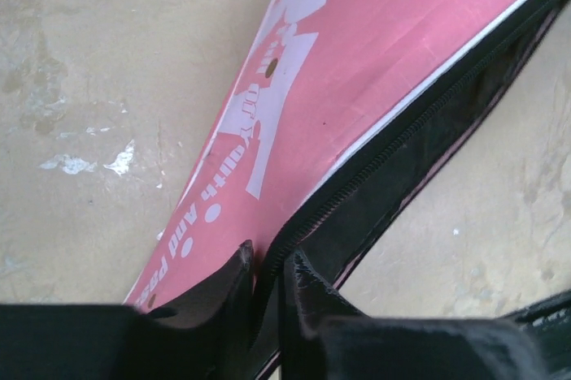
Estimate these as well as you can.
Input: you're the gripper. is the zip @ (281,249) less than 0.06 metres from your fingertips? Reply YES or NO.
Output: YES.
